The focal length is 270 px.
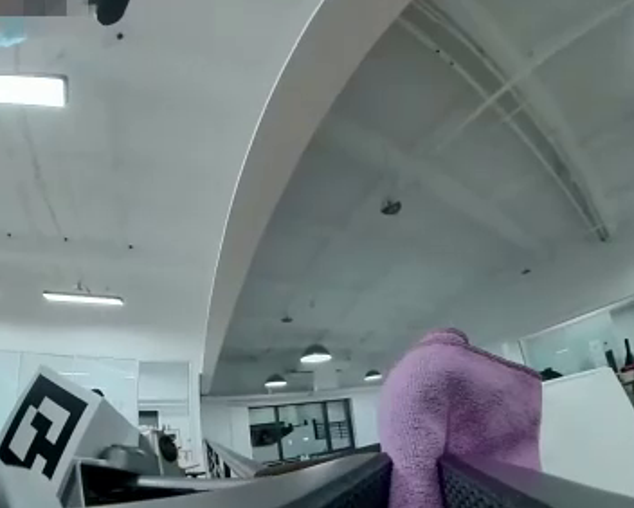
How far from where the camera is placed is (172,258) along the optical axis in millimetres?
4576

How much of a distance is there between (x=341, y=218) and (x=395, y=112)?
5.353 ft

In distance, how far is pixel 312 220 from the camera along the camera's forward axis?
392.3 cm

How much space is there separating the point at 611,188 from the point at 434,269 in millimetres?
3475

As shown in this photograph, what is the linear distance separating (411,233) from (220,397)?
5.56 metres

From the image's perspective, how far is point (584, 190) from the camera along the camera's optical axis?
2.65 meters

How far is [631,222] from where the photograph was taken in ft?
10.15

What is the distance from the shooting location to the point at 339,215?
12.577 feet

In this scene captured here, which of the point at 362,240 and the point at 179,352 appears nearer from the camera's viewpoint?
the point at 362,240

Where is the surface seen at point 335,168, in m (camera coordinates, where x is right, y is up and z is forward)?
(0.185, 0.974, 3.199)

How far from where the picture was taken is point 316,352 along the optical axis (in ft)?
15.29

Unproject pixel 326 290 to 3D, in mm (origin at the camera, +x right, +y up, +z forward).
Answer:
(184, -737, 5595)

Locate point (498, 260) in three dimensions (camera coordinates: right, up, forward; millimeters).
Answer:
(3567, 26, 4694)

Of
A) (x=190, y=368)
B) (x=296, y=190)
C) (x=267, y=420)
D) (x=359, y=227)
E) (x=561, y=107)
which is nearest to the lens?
(x=561, y=107)

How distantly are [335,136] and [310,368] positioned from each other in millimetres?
5257

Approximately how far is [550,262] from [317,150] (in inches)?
212.98

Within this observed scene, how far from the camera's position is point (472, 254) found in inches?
180.34

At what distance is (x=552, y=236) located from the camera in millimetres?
3913

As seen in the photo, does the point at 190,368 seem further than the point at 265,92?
Yes

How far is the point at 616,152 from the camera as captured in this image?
214.4 centimetres

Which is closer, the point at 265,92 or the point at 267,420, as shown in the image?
the point at 265,92

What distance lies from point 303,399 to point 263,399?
0.94 metres

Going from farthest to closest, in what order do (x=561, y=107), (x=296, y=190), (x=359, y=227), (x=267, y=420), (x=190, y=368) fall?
(x=267, y=420) > (x=190, y=368) > (x=359, y=227) > (x=296, y=190) > (x=561, y=107)
